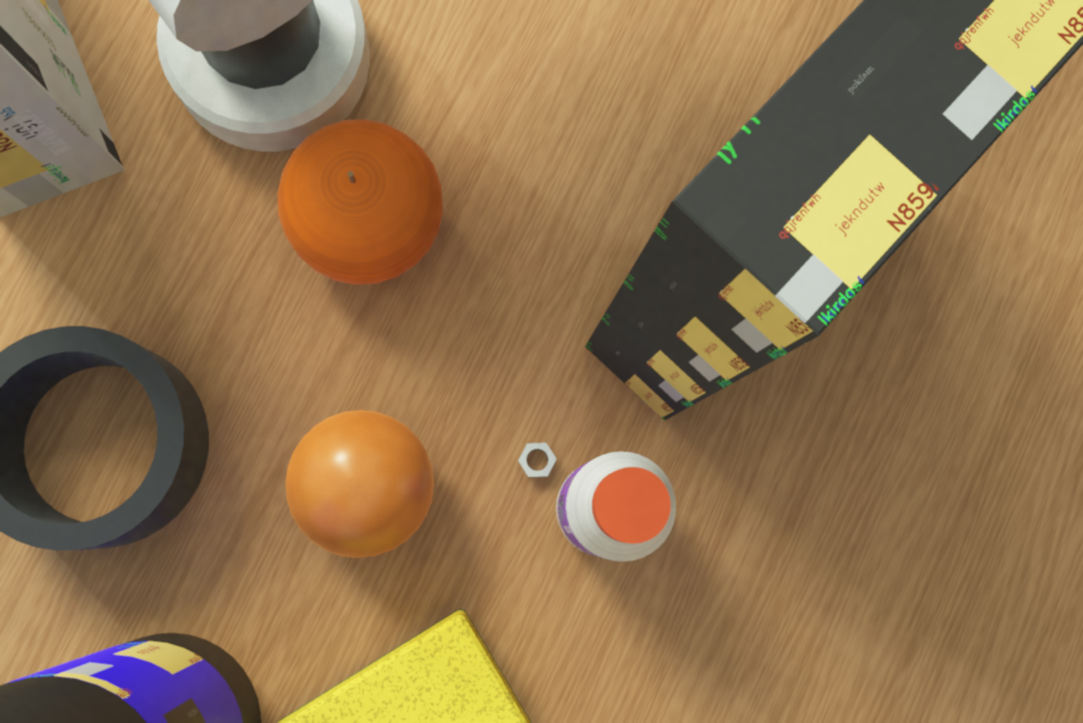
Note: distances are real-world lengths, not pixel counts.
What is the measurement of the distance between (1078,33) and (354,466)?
31.8 cm

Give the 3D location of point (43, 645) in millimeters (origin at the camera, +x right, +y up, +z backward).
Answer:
(-234, -133, -540)

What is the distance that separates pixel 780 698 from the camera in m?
0.555

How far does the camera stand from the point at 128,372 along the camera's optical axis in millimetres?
559

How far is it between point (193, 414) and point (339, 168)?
13.3 centimetres

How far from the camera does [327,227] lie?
1.668ft

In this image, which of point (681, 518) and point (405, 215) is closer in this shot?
point (405, 215)

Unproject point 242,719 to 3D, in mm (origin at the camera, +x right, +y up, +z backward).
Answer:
(-131, -156, -503)

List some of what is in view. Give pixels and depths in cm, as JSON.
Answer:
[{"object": "bottle", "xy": [617, 507], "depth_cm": 45.2}]

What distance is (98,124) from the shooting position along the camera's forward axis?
0.554 m

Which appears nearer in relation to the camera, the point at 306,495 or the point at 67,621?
the point at 306,495

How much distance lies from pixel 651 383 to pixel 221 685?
0.752 ft

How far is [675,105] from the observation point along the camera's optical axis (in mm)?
593

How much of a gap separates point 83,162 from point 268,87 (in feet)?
0.309

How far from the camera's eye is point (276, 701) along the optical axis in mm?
542

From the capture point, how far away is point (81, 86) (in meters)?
0.550

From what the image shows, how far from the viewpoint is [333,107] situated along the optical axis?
21.80 inches
